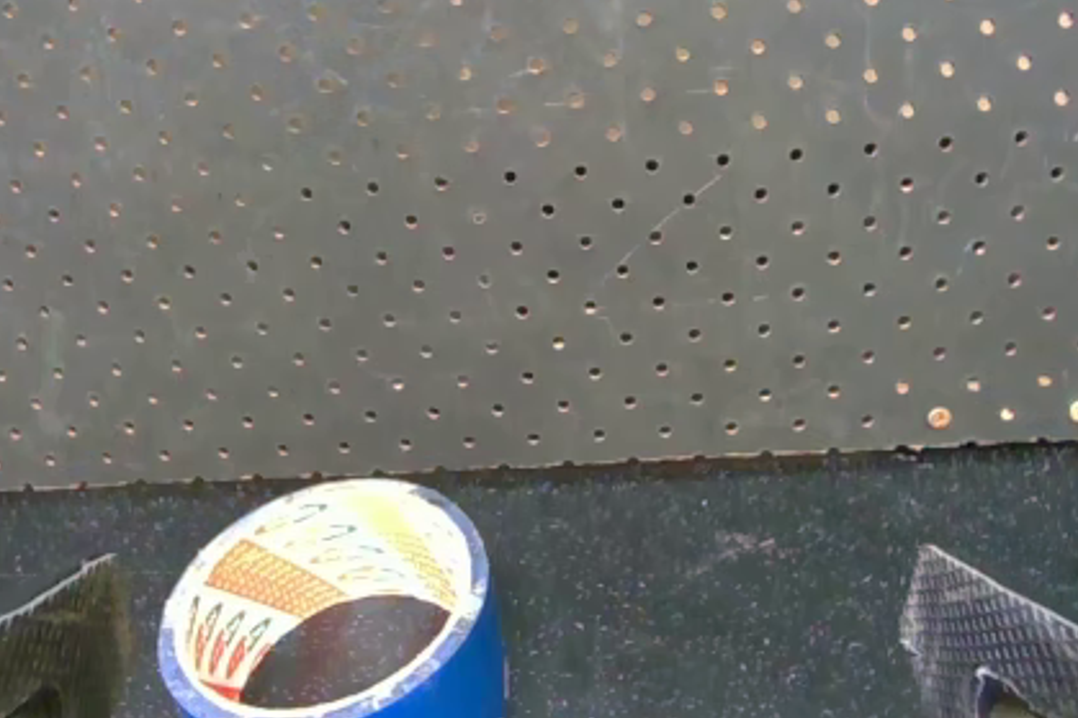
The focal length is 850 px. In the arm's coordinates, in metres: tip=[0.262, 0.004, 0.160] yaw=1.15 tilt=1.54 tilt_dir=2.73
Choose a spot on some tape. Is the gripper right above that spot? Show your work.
Tape: at (330, 621)
Where the gripper would land: below the picture
Offset right in the picture ≈ -0.082 m
Offset up in the picture ≈ 0.121 m
Picture right, in the arm's axes = (cos(yaw), sin(yaw)) = (cos(1.15), sin(1.15)) = (0.408, 0.913)
Picture up, in the arm's axes = (-sin(yaw), cos(yaw)) = (-0.913, 0.408)
Move = offset right * picture right + offset up * picture up = -0.082 * (0.408, 0.913) + 0.121 * (-0.913, 0.408) = (-0.144, -0.025) m
Goal = tip + move = (0.262, 0.004) + (-0.144, -0.025) = (0.118, -0.021) m
Length of the move = sqrt((-0.144)^2 + (-0.025)^2) = 0.146 m
Lined up (within 0.02 m)? 0.146 >= 0.02, so no
